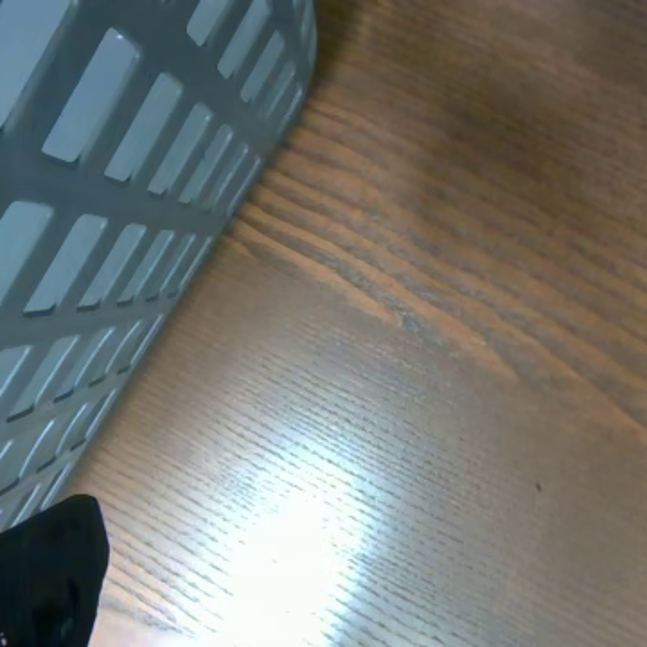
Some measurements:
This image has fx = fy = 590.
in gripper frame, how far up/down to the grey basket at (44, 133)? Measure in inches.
up 2.3 in
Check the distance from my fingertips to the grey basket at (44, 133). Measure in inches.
3.6 in
